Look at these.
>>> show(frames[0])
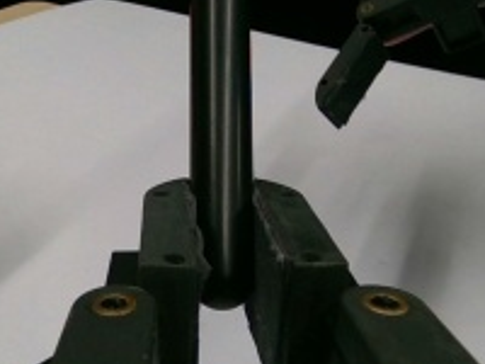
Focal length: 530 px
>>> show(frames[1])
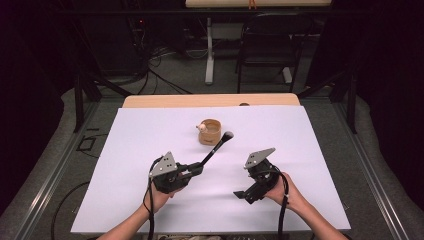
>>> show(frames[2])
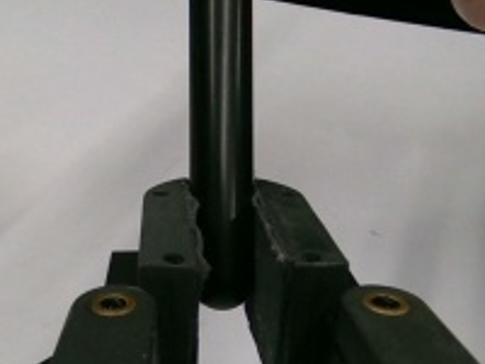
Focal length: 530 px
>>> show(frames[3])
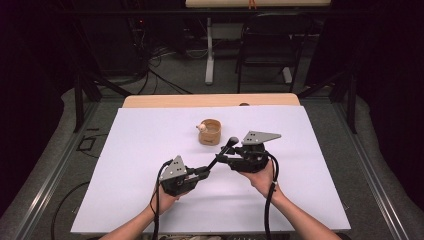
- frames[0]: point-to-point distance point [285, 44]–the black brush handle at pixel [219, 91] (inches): 17.4
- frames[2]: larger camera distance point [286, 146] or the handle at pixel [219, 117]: point [286, 146]
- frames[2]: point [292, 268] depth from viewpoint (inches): 3.1
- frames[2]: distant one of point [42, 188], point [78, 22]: point [78, 22]
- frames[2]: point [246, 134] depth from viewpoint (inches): 3.8
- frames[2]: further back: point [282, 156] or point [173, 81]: point [173, 81]
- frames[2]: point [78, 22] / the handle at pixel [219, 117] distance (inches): 14.9
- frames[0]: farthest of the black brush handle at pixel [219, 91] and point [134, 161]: point [134, 161]
